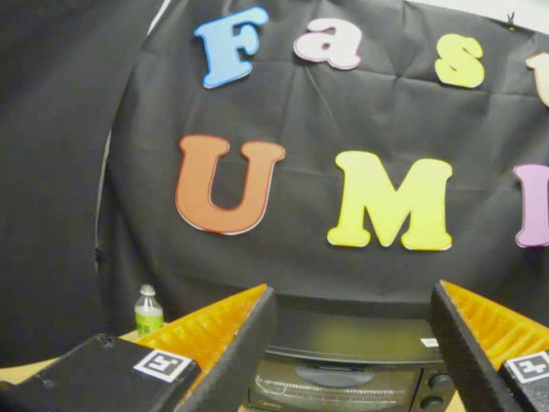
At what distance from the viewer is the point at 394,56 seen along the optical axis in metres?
0.917

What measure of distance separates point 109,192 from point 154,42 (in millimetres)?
610

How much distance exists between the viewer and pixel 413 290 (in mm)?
743

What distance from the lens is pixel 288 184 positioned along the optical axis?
2.853 feet

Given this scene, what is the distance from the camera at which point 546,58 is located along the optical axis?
79.6 centimetres

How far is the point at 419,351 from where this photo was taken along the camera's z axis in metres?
0.406

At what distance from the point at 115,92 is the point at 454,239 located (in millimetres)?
1134

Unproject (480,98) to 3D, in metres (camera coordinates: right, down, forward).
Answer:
(0.681, -0.411, 0.852)

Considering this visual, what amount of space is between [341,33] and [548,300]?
1.264 metres

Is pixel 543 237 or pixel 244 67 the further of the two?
pixel 244 67

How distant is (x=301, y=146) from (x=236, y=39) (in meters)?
0.530

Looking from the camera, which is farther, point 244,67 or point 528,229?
point 244,67

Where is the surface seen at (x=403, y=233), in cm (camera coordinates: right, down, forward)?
(33.6, 8.9, 79.3)

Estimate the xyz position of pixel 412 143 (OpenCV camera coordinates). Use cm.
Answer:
(40.5, -21.1, 86.5)

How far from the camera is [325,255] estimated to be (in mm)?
806

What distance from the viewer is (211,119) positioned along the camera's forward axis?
940 millimetres

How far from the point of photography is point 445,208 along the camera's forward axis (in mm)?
793

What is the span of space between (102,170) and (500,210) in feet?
4.015

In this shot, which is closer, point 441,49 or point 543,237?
point 543,237

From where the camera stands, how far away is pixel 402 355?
0.395 m

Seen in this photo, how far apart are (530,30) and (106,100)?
1710 millimetres
